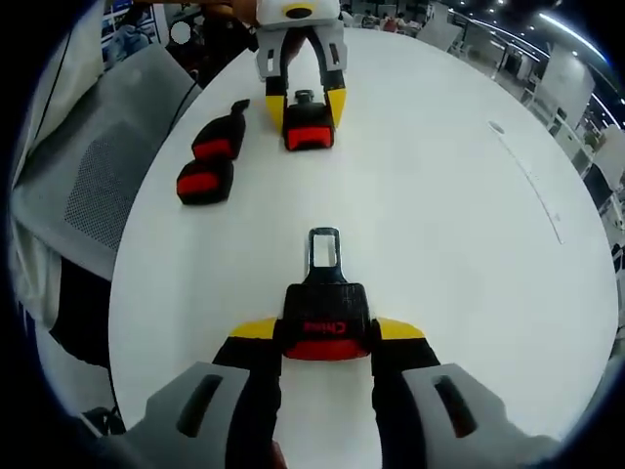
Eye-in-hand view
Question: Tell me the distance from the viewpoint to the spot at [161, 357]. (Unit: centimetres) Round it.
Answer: approx. 11 centimetres

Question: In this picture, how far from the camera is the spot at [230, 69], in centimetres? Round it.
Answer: approx. 42 centimetres

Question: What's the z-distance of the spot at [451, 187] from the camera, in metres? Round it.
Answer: approx. 0.19 metres

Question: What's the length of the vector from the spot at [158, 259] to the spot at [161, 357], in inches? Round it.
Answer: approx. 4 inches

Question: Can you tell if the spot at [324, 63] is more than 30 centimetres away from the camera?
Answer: no

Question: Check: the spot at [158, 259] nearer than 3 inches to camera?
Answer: no

